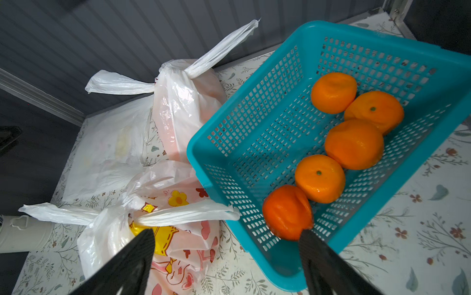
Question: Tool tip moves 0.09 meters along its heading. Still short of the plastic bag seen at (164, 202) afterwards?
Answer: yes

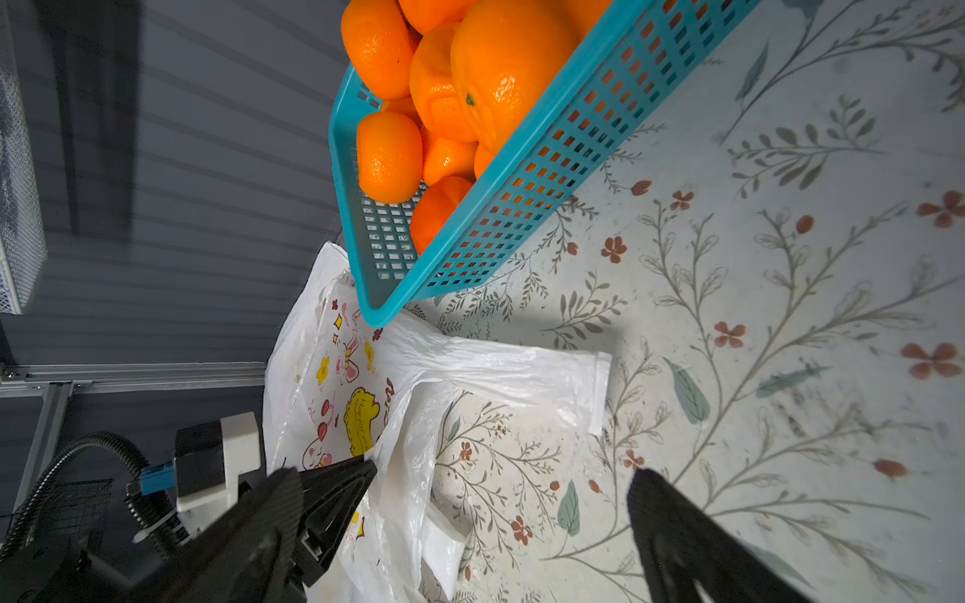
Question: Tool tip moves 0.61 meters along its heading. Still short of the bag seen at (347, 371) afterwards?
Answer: no

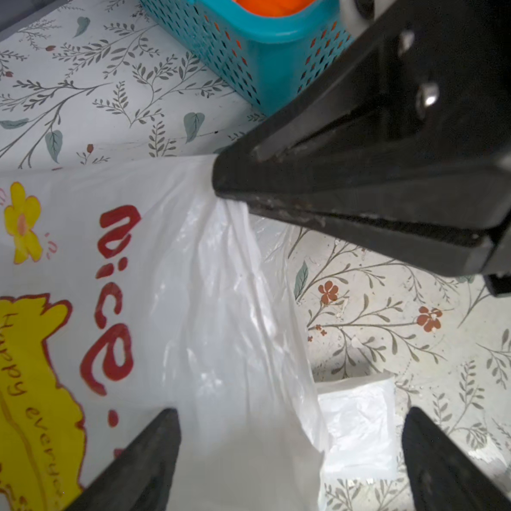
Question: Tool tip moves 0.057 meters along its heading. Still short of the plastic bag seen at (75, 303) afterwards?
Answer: no

